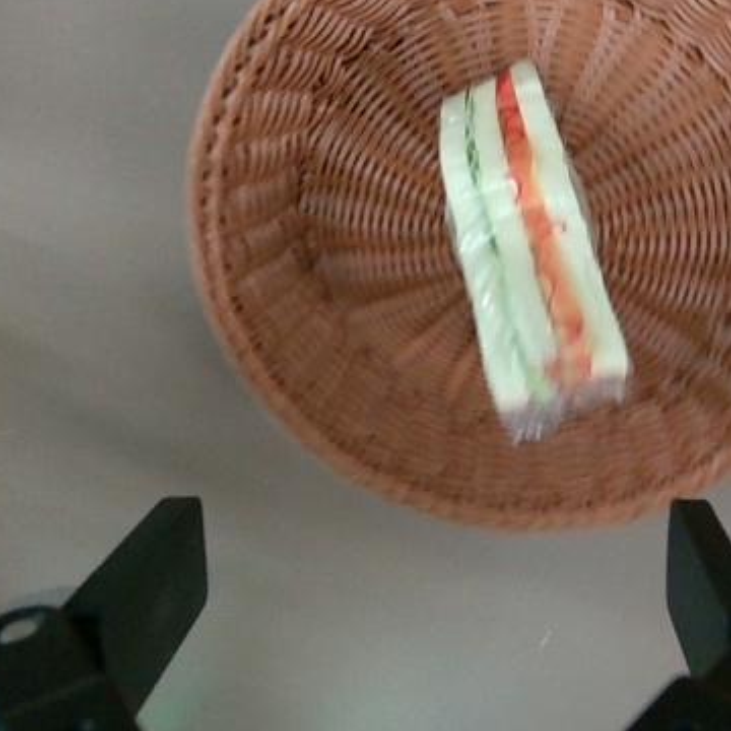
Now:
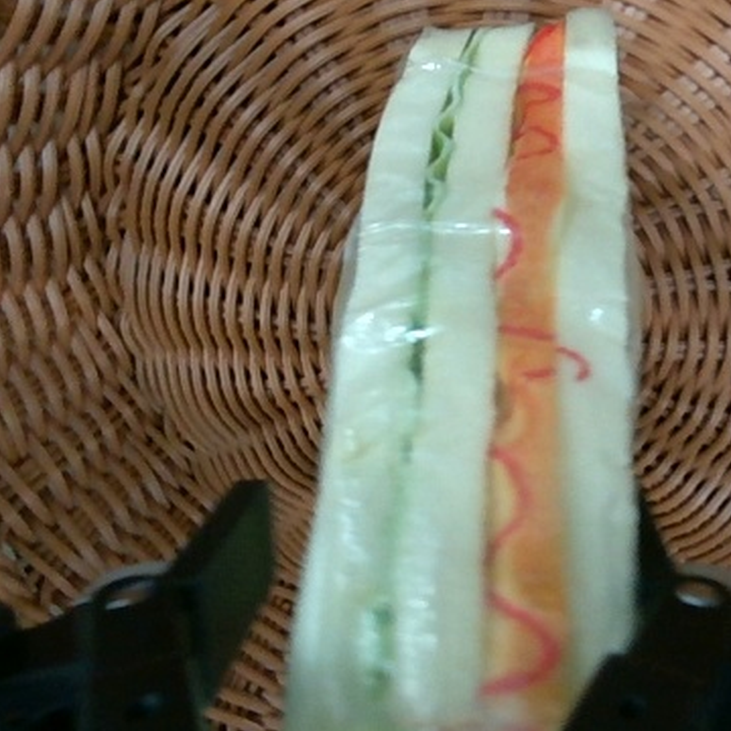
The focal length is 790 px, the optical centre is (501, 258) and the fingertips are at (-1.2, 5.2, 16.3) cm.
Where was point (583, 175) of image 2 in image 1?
[539, 145]
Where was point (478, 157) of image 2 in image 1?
[490, 153]
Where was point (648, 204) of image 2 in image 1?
[585, 146]
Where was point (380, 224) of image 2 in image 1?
[457, 198]
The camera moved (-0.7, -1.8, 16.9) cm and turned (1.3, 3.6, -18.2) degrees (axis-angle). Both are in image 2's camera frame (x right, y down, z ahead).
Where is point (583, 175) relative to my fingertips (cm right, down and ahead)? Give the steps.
In image 1: (539, 145)
Lens distortion: small
Corrected for the turn = (539, 145) rotated by (-1.3, -3.6, 18.2) degrees = (521, 173)
Disparity in x = 521 - 583 = -62 px
Pixels from centre = 521 - 501 = 20 px
Depth = (focal length * move right - pixels from centre * move ahead) / disparity = (790 * (-0.7) - 20 * 16.9) / (-62) = (-553 - 338) / (-62) = -891 / (-62) = 14.4 cm
Right of the camera = (x - centre x) * depth / focal length = (583 - 501) * 14.4 / 790 = 1.5 cm
Down from the camera = (y - centre y) * depth / focal length = (175 - 258) * 14.4 / 790 = -1.5 cm
From the fingertips = (right, down, depth) - fingertips = (1.5, -1.5, 14.4) - (-1.2, 5.2, 16.3) = (2.7, -6.7, -1.9) cm
Between the fingers? no
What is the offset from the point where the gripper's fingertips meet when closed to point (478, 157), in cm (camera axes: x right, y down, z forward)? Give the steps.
In image 1: (490, 153)
Lens distortion: small
Corrected for the turn = (490, 153) rotated by (-1.3, -3.6, 18.2) degrees = (472, 165)
Disparity in y = 165 - 157 = 8 px, too small to triangulate
Depth by eye ≈ 15.3 cm
Right of the camera = (x - centre x) * depth / focal length = (478 - 501) * 15.3 / 790 = -0.4 cm
Down from the camera = (y - centre y) * depth / focal length = (157 - 258) * 15.3 / 790 = -2.0 cm
From the fingertips = (right, down, depth) - fingertips = (-0.4, -2.0, 15.3) - (-1.2, 5.2, 16.3) = (0.8, -7.2, -1.0) cm
Between the fingers? no
